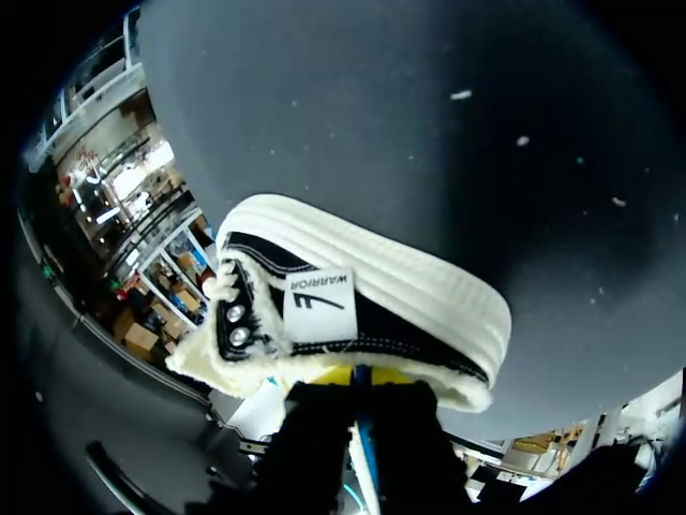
Quick one: depth of the point at (277,290)? Give it in millimeters. Number only.

119

Quick one: depth of the point at (369,173)? Give it in millimeters. Number only.

94

Quick one: depth of the fleece-lined shoe at (375,290)? Give it in millimeters. Number only.

103

Quick one: depth of the point at (416,234)? Give it in millimeters. Number only.

104

Quick one: depth of the point at (178,313)? Give it in millimeters. Number only.

2277

